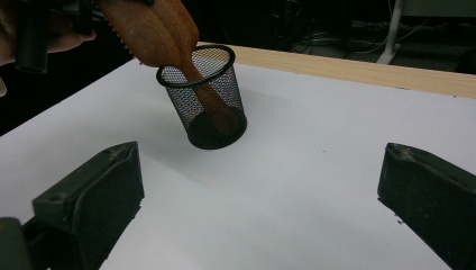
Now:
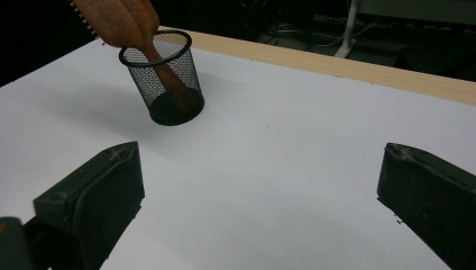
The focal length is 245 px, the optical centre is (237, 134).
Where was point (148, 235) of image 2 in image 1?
out of view
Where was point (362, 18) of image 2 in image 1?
[406, 21]
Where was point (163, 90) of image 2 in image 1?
[203, 111]
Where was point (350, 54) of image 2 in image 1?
[395, 60]
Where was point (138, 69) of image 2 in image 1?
[177, 89]
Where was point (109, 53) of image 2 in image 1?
[149, 71]
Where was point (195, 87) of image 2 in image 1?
[238, 106]
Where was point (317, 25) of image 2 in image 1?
[354, 31]
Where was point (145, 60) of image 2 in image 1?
[184, 79]
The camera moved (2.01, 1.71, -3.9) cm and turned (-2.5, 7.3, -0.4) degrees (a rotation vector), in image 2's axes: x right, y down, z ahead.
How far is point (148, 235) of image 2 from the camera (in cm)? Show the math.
Match in image 1: out of view, so can't triangulate
Depth ~ 23.3 cm
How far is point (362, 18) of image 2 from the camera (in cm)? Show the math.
Match in image 1: (406, 21)
Lens distortion: small
Corrected for the turn = (406, 21) rotated by (2.5, -7.3, 0.4) degrees = (367, 18)
Parallax in x = 367 - 362 = 5 px, too small to triangulate
Depth ~ 171.0 cm
